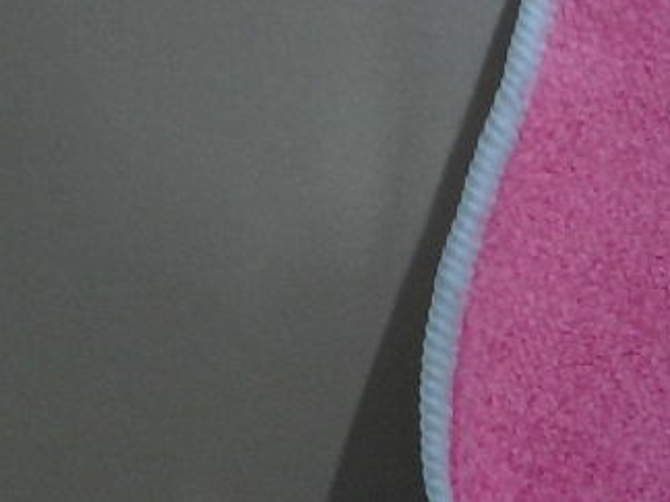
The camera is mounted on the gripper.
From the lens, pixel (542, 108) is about 16.8 cm away.
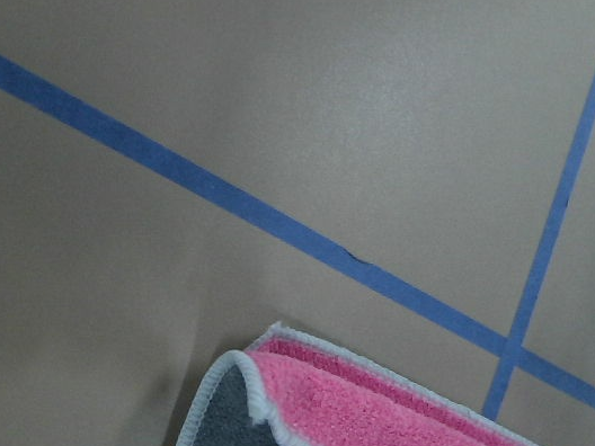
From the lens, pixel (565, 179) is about 27.6 cm away.
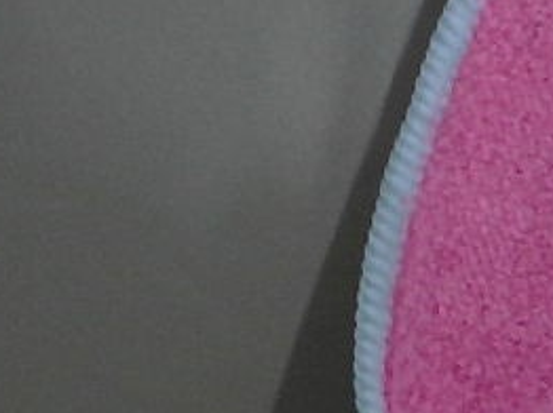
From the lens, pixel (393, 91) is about 16.3 cm away.
